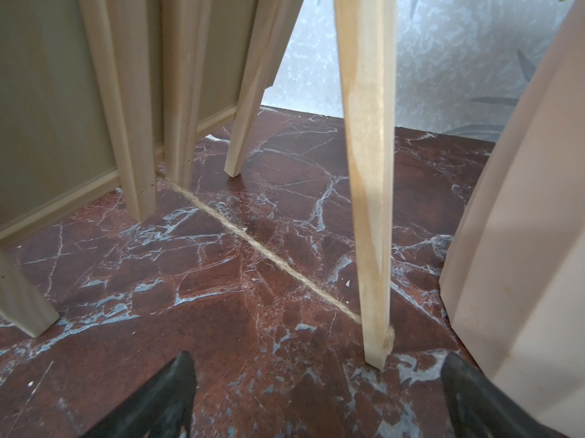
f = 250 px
Q: To line the hand up with the slim leg @ (366, 19), how far left or right, and how far up or down?
A. right 0.4 inches, down 4.0 inches
B. right 0.4 inches, up 4.0 inches
A: B
Q: Forward gap along the approach axis between gripper tips and the slim leg @ (366, 19)?
A: 0.4 inches
